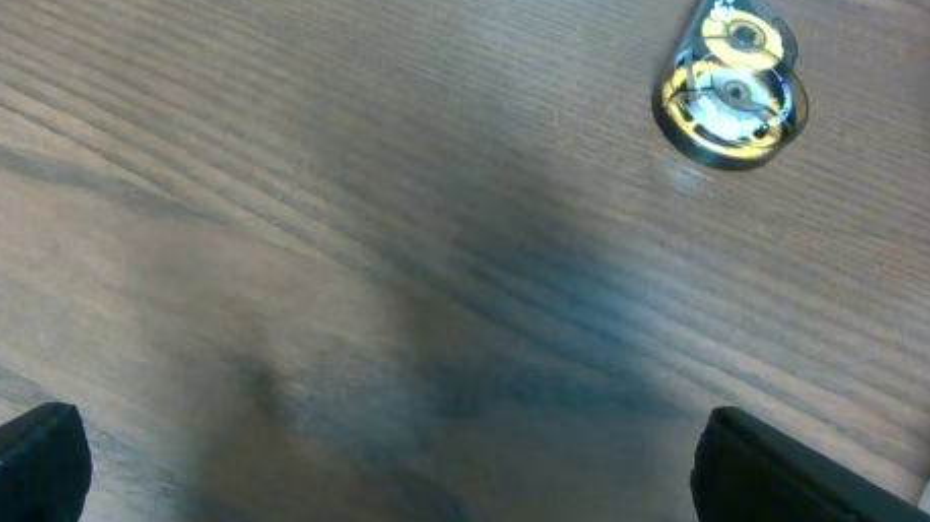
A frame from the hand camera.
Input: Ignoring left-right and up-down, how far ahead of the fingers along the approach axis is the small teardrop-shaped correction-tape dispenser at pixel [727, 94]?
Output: 14.2 cm more.
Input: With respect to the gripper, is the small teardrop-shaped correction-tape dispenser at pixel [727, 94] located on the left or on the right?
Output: I'm going with right.
